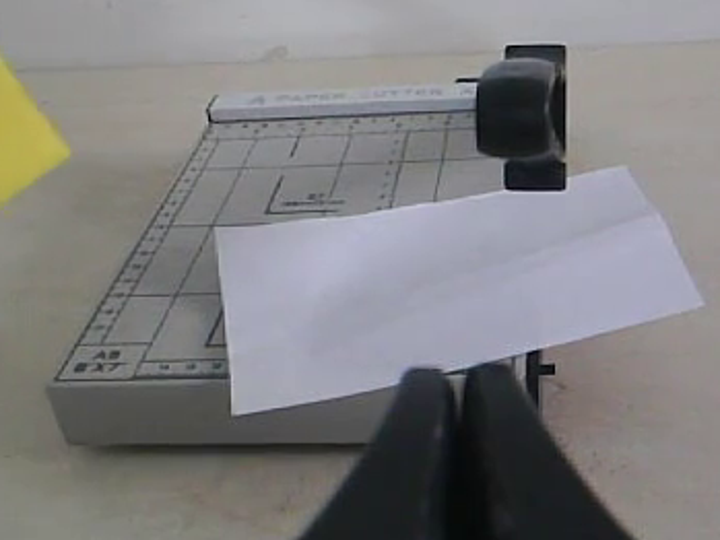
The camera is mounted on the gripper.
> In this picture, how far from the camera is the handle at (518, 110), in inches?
9.2
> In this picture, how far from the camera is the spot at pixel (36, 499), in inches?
16.1
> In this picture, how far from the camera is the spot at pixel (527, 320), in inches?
14.7
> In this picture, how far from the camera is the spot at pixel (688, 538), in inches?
13.4
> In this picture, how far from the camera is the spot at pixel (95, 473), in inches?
16.3
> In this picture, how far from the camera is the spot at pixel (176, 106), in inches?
26.5
